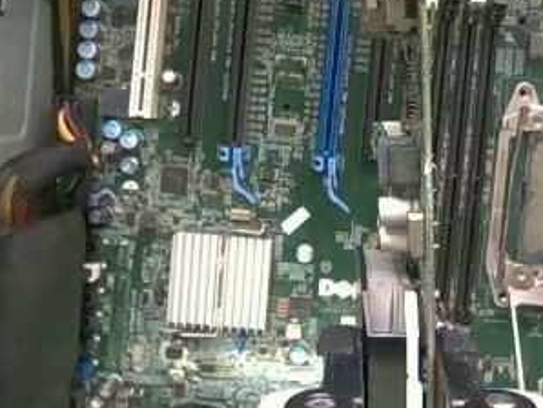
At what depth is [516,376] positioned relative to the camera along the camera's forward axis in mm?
327

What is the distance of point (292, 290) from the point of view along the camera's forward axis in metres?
0.331

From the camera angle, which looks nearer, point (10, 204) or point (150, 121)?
point (10, 204)

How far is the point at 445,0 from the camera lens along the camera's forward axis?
0.301 meters

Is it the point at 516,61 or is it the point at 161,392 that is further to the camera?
the point at 161,392

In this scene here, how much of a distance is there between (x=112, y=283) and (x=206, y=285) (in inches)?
1.70

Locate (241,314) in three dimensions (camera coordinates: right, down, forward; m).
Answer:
(-0.012, 0.048, 0.329)

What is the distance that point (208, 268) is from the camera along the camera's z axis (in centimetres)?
32.9

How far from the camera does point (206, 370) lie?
13.35 inches

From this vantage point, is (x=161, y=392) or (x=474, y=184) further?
(x=161, y=392)

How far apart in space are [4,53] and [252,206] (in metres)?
0.119

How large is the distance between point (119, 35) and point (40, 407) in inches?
6.11

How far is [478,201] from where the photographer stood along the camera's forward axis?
1.044 ft

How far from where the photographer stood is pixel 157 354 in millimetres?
340

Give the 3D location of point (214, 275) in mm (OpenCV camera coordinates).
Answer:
(-24, 31, 329)

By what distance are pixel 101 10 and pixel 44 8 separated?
0.025m

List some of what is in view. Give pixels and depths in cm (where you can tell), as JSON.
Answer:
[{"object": "motherboard", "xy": [254, 157], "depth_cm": 32.6}, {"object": "gpu", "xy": [398, 230]}]

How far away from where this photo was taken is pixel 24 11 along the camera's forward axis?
0.949 ft
